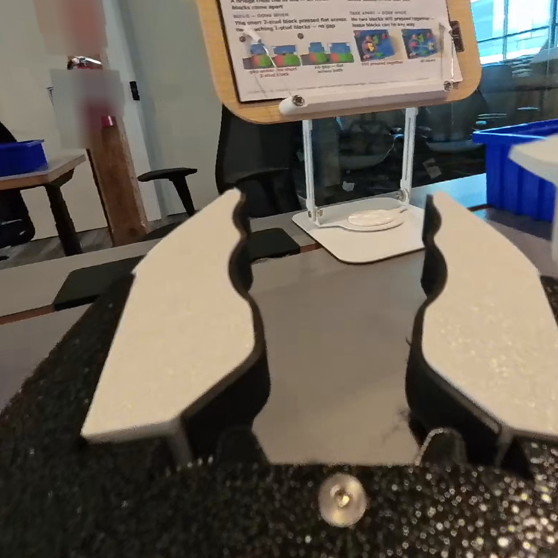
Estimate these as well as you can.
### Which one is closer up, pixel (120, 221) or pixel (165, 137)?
pixel (120, 221)

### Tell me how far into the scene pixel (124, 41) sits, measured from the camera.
10.4 ft

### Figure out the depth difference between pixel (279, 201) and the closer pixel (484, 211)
3.0 ft

